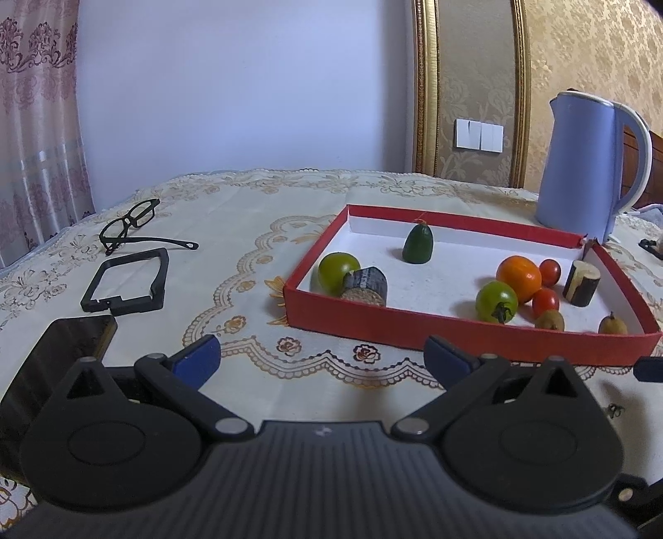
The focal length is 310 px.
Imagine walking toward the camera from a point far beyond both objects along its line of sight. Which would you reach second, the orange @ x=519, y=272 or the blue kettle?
the orange

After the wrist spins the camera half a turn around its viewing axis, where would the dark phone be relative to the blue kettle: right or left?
right

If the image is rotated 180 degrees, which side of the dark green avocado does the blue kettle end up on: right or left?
left

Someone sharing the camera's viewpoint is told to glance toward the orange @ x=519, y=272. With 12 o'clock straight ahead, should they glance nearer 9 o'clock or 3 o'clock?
3 o'clock

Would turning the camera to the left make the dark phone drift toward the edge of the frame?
no

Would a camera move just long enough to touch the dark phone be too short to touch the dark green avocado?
yes

